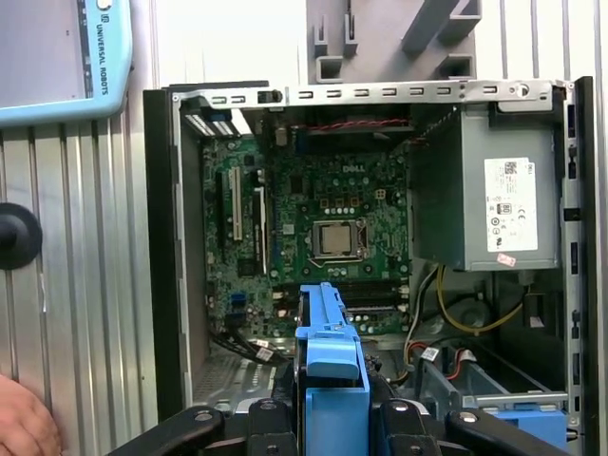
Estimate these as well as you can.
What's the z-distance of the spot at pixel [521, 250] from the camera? About 31.3 centimetres from the camera.
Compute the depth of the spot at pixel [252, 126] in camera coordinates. Close to 40.1 centimetres.
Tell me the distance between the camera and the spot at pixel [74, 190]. It's roughly 46.4 centimetres from the lens.
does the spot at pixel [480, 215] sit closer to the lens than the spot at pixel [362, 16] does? yes
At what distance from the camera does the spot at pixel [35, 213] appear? I'd say 46.4 centimetres.
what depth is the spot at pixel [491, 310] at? It's roughly 46.1 centimetres from the lens.
